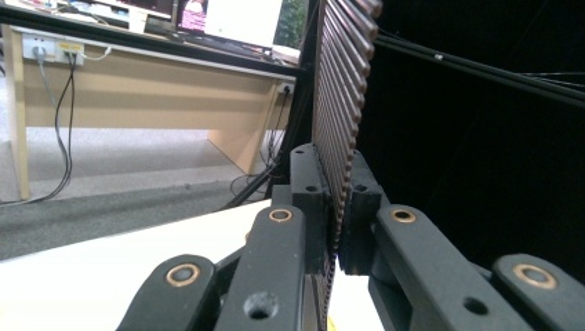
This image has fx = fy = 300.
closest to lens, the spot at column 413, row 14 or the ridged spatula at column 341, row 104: The ridged spatula at column 341, row 104
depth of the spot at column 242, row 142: 203.3 centimetres
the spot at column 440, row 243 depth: 6.5 centimetres
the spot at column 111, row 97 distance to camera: 128.9 centimetres
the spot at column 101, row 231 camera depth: 125.9 centimetres
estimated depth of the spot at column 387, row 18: 121.3 centimetres
